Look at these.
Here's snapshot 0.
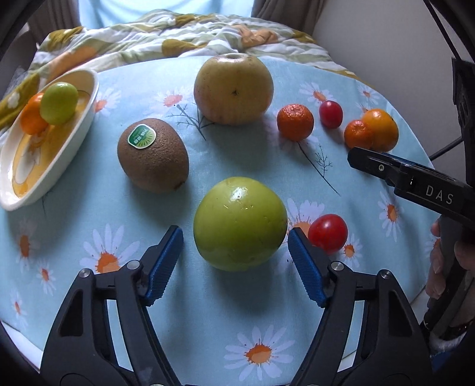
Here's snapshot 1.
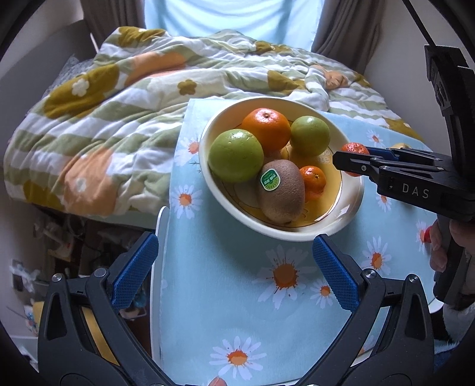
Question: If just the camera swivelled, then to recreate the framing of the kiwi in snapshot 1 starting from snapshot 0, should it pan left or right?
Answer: left

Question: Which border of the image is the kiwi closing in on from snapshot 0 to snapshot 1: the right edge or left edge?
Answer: right edge

